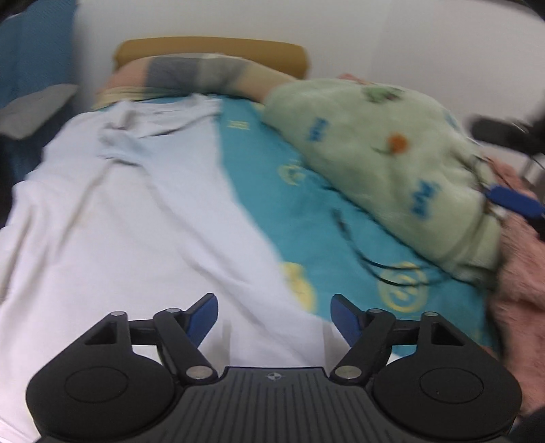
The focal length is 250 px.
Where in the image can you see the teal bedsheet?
(307, 211)

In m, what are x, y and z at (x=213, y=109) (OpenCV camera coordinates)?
(-0.138, -0.288, 0.506)

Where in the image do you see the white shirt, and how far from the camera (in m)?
(129, 218), 0.270 m

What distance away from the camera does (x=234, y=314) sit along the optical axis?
213 millimetres

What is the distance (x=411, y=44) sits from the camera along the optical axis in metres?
0.751

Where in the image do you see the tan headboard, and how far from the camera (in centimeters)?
(211, 48), 78.7 centimeters

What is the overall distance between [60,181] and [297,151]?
17.51 inches

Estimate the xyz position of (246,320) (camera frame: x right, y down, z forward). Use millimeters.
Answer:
(-24, 72, 211)

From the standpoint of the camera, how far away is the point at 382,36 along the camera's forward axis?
2.964 ft

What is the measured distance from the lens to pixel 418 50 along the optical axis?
72.6 cm

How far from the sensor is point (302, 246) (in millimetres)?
310

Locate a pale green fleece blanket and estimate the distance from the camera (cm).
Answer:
(385,157), 36.8 cm

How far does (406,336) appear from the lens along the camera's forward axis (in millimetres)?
84

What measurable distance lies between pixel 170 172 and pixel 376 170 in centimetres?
32.0

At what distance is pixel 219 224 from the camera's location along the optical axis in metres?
0.285

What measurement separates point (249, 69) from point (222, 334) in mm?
758

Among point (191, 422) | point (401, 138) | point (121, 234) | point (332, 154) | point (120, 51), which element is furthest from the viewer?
point (120, 51)

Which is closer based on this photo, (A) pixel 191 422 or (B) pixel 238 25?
(A) pixel 191 422

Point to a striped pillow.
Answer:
[201,73]

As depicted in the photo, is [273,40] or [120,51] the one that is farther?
[273,40]

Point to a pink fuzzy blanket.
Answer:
(518,273)

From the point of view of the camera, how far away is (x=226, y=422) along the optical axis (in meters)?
0.042

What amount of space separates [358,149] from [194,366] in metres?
0.410
